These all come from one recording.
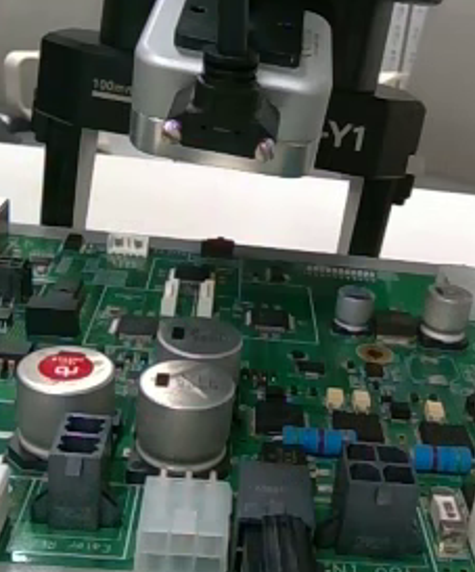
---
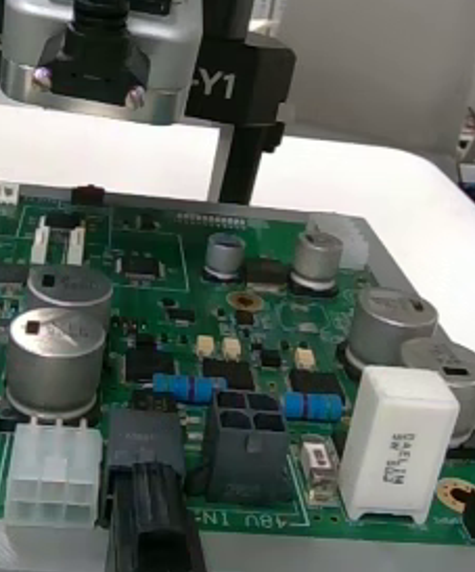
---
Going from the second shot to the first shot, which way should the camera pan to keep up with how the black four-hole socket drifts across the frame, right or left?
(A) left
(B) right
(B) right
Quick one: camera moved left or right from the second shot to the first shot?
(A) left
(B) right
(A) left
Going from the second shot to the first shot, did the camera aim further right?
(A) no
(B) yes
(A) no
